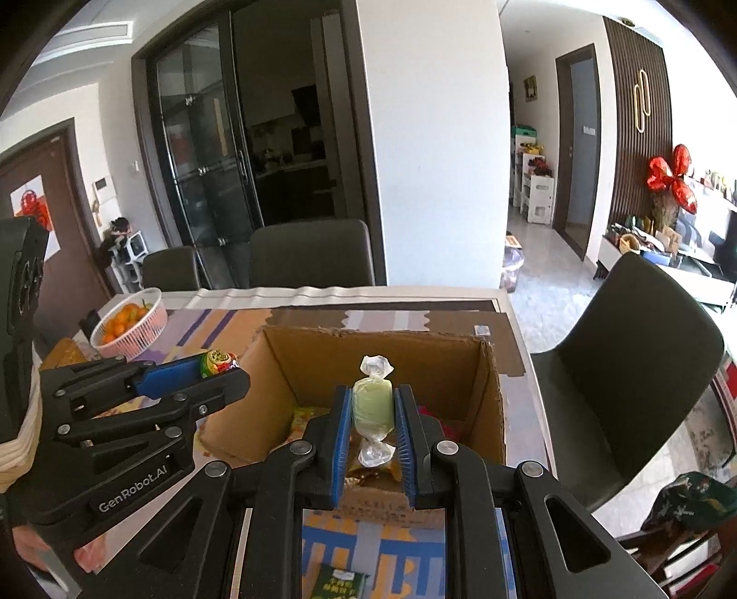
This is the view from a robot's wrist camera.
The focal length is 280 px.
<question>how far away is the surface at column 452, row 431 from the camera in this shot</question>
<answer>31.2 cm</answer>
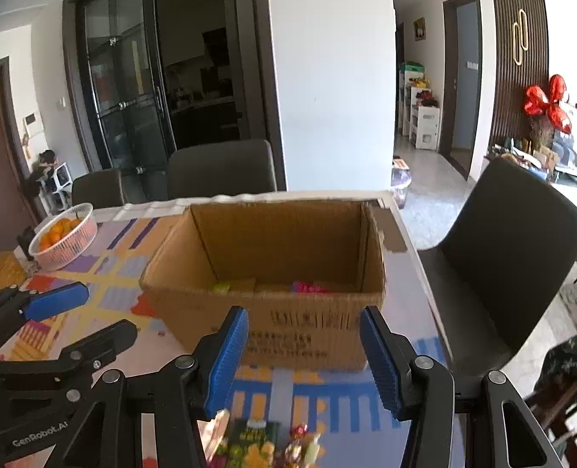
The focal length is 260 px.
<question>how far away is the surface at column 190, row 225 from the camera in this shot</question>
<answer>33.8 cm</answer>
